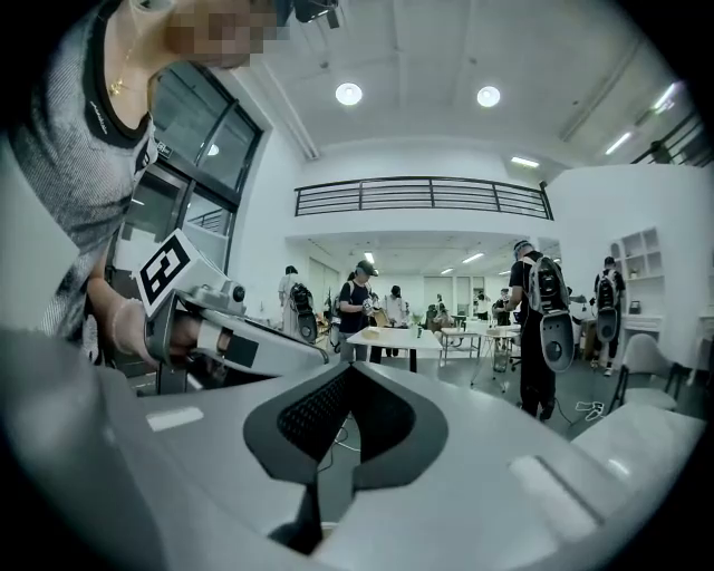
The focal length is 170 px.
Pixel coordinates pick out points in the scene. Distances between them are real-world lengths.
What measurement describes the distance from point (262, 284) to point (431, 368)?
3.031 meters

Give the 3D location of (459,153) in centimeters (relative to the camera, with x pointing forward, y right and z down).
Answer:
(304.1, 249.5, -299.4)

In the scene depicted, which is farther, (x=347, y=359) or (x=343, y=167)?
(x=343, y=167)

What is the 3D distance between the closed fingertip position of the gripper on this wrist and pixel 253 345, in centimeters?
6.9

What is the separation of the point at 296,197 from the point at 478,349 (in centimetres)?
498.0

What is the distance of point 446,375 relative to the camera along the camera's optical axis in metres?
1.944

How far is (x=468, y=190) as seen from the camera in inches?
114.50

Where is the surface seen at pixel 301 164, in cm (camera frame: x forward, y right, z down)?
(372.4, -131.9, -295.1)

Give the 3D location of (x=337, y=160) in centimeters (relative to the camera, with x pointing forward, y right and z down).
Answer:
(361.3, -39.0, -293.4)

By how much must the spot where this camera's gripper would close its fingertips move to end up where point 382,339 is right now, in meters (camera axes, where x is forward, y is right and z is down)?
(1.157, 0.230, 0.413)

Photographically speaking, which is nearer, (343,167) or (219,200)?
(219,200)

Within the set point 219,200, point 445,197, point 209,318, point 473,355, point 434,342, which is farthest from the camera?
point 445,197

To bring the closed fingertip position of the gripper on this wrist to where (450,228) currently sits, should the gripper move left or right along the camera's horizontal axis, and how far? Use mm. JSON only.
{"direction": "right", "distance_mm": 1795}

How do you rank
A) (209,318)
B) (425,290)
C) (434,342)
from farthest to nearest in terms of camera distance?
(425,290) → (434,342) → (209,318)

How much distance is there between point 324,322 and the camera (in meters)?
5.039

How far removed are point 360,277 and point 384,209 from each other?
1995 mm

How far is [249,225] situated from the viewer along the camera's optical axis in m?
2.434

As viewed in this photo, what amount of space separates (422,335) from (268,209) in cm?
320.5

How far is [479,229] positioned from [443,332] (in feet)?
6.703

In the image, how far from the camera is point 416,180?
3159 millimetres

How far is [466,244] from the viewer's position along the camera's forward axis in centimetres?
358.1

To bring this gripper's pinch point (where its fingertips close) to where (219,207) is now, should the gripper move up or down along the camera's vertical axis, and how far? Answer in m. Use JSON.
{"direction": "up", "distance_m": 1.270}

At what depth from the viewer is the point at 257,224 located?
260.0 centimetres

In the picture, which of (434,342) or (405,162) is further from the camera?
(405,162)

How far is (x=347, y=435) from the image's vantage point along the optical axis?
989 mm

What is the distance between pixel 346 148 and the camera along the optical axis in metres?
3.602

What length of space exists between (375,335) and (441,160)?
4083 mm
